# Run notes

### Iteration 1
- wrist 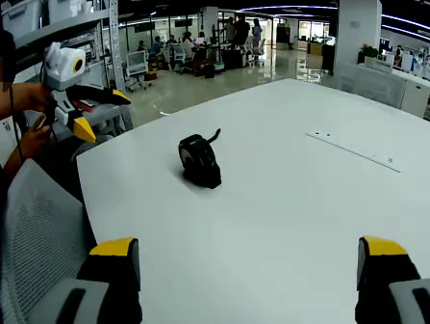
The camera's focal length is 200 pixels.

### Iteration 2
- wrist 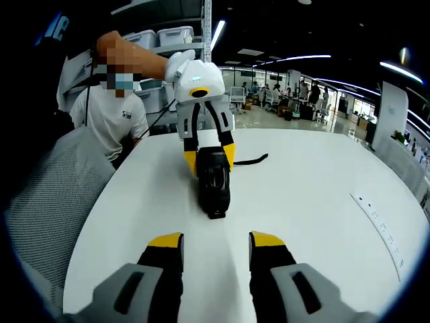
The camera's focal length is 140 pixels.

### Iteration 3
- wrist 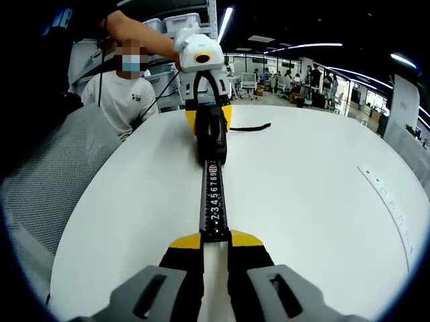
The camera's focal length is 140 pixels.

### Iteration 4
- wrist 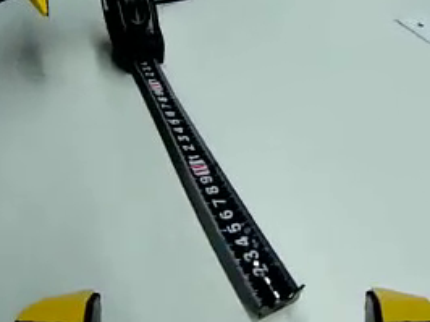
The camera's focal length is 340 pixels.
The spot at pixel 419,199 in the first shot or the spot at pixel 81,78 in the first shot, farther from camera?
The spot at pixel 81,78 in the first shot.
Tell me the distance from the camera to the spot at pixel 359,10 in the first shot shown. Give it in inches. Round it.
118in.
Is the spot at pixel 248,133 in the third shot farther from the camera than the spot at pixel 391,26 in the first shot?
No.
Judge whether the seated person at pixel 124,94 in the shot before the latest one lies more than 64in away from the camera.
No.
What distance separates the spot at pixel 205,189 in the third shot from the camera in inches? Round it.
7in.
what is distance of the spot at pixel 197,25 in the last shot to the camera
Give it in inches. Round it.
14in.
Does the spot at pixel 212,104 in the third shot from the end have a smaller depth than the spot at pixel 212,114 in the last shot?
Yes.
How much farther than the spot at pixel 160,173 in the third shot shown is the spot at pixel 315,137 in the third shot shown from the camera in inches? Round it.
3in.
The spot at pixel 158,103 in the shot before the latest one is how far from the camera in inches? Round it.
40in.
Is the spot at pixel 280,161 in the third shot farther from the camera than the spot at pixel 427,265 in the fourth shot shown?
Yes.
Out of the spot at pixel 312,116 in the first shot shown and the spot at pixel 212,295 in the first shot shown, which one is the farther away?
The spot at pixel 312,116 in the first shot shown.
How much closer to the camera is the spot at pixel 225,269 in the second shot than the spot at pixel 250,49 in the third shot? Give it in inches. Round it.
162in.
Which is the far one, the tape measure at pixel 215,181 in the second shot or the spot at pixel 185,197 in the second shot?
The spot at pixel 185,197 in the second shot.
